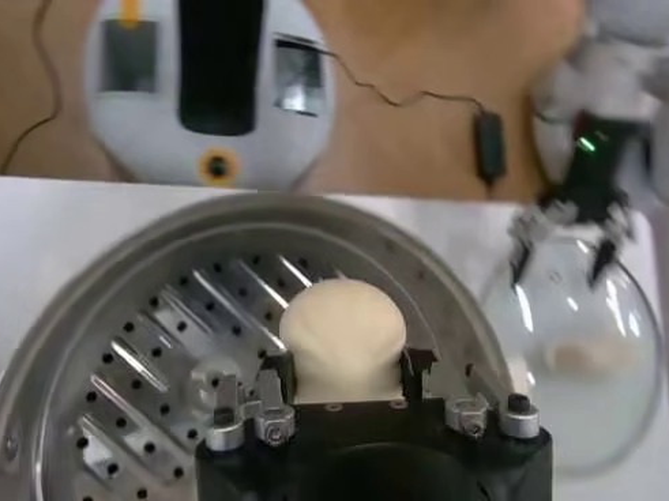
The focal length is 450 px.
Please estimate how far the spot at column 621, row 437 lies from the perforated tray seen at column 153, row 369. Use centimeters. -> The distance is about 57.3 cm.
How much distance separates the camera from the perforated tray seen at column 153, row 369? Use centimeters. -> About 29.2 cm.
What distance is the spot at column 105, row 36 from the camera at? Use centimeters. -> Roughly 93.0 cm from the viewpoint.
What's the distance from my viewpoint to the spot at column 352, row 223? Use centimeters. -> Its depth is about 28.1 cm.
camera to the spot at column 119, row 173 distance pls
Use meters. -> That's 1.125 m.
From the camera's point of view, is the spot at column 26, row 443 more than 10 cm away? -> Yes.
